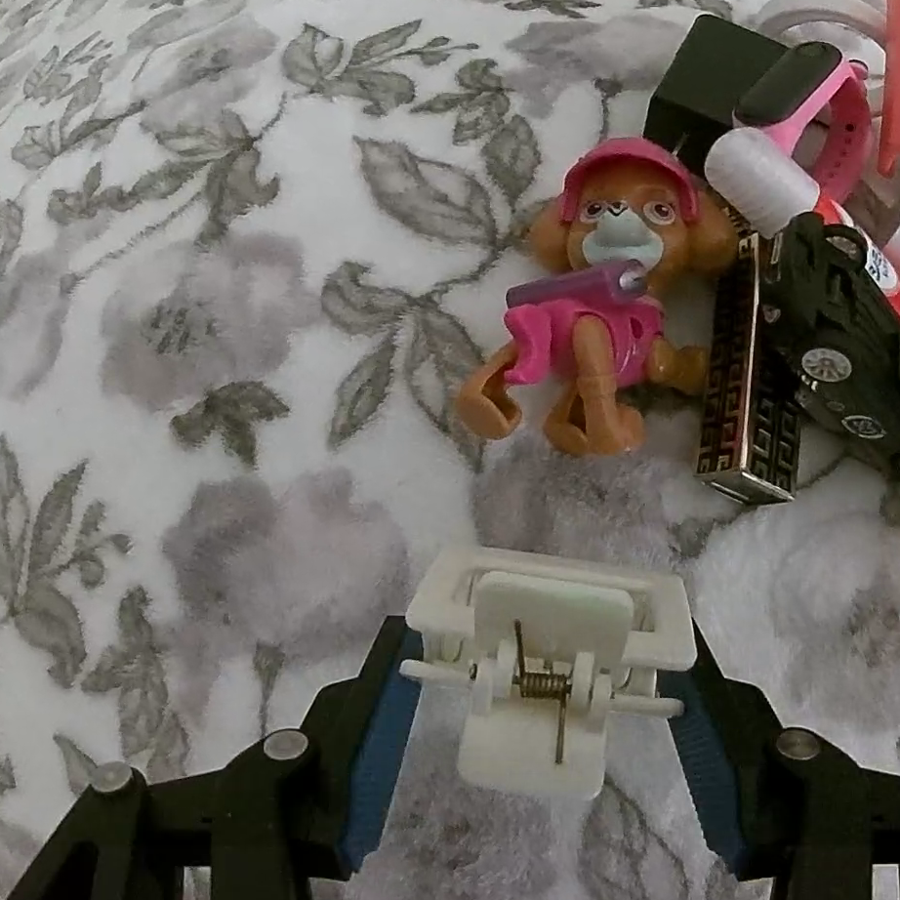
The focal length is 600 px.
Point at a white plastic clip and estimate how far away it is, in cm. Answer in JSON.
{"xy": [555, 642], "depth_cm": 8.8}
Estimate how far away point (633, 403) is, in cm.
14.4
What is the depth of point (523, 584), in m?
0.085
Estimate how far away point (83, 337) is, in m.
0.148
